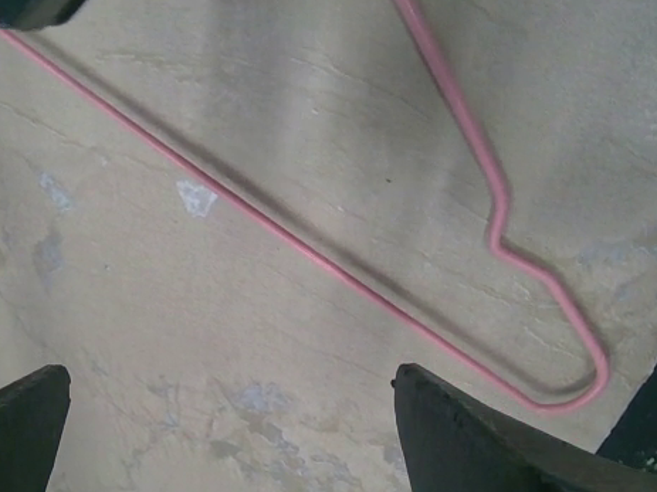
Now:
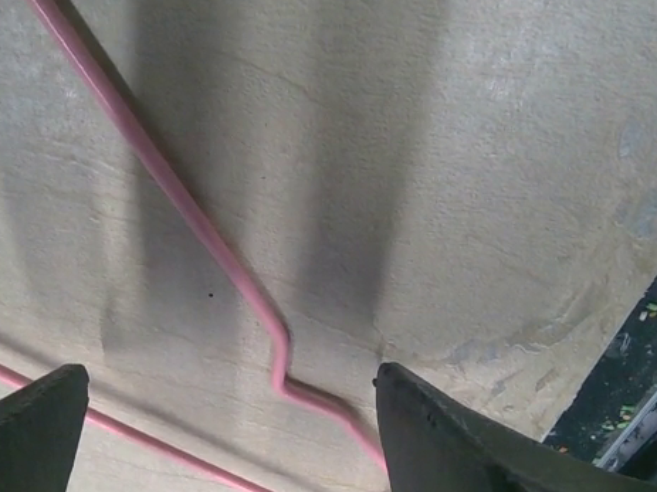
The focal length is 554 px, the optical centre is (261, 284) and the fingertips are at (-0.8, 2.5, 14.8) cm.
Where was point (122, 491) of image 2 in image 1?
[280, 366]
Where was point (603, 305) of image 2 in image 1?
out of view
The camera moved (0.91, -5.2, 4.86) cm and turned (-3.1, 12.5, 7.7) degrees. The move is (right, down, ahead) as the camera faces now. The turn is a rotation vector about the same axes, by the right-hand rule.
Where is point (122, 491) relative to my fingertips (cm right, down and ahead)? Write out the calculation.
Match in image 1: (280, 366)
Lens distortion: small
Without the rotation = (280, 366) rotated by (3.1, -12.5, -7.7) degrees = (168, 341)
Disparity in y = 341 − 491 = -150 px
Pixels from centre = 341 − 284 = 57 px
Depth = (focal length × move down − pixels from centre × move ahead) / disparity = (554 × (-5.2) − 57 × 4.86) / (-150) = (-2880.8 − 277.02) / (-150) = -3157.82 / (-150) = 21.1 cm
Right of the camera = (x − centre x) × depth / focal length = (122 − 261) × 21.1 / 554 = -5.3 cm
Down from the camera = (y − centre y) × depth / focal length = (491 − 284) × 21.1 / 554 = 7.9 cm
From the fingertips = (right, down, depth) − fingertips = (-5.3, 7.9, 21.1) − (-0.8, 2.5, 14.8) = (-4.5, 5.4, 6.3) cm
Between the fingers? no
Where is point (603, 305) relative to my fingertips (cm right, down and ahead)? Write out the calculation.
Match in image 1: out of view, so can't triangulate
Depth by eye ≈ 13.9 cm
Right of the camera = (x − centre x) × depth / focal length = (603 − 261) × 13.9 / 554 = 8.6 cm
Down from the camera = (y − centre y) × depth / focal length = (305 − 284) × 13.9 / 554 = 0.5 cm
From the fingertips = (right, down, depth) − fingertips = (8.6, 0.5, 13.9) − (-0.8, 2.5, 14.8) = (9.4, -2.0, -0.9) cm
Between the fingers? no
